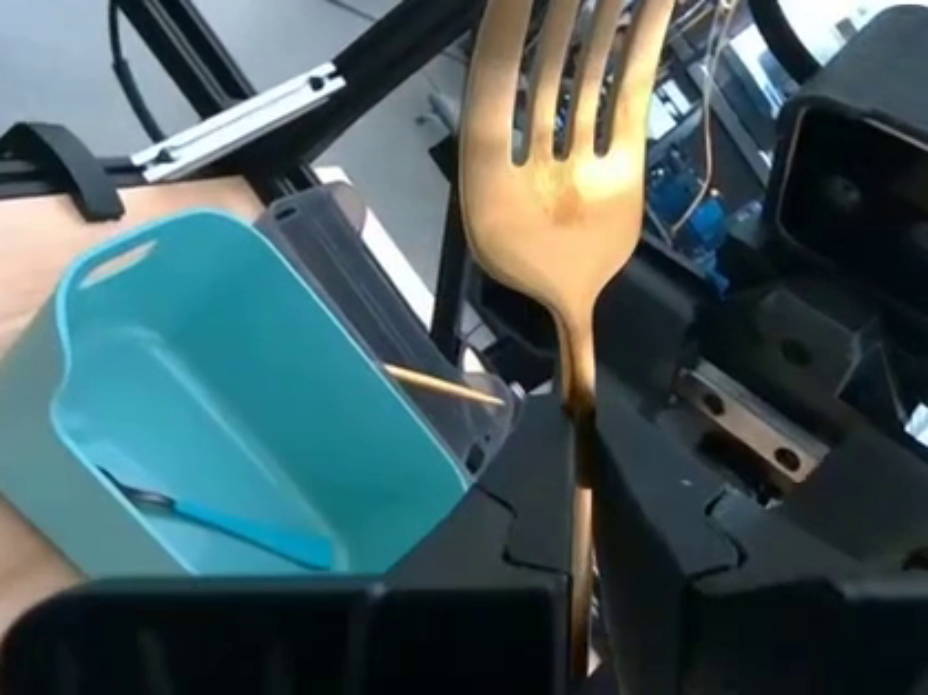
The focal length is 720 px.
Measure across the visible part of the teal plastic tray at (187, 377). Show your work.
Actual size ≈ 15.7 cm
Edges: (71, 561), (335, 321)
Apparent size = √((335 − 71)² + (561 − 321)²) = 357 px
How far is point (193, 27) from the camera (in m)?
0.558
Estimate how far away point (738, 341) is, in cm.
16.6
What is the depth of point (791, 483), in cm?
15.9
